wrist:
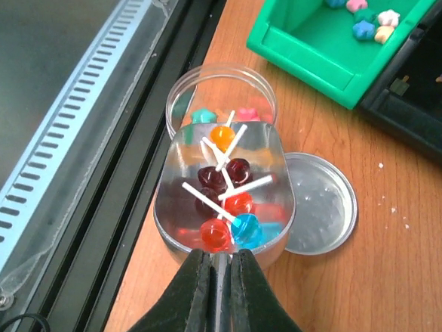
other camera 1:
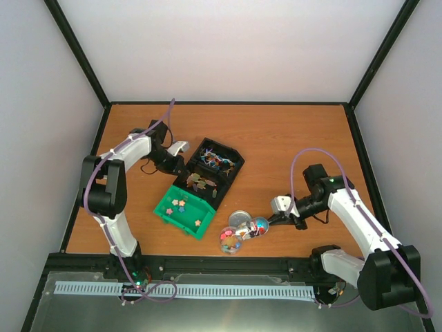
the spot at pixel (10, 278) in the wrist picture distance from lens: 0.22 m
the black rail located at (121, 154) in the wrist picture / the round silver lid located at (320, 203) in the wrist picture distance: 0.18 m
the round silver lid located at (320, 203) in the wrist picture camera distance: 0.24 m
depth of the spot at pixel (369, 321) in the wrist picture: 0.21 m
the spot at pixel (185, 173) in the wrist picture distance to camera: 0.15 m
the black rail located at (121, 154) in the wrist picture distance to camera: 0.27 m
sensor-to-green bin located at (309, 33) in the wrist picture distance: 0.33 m
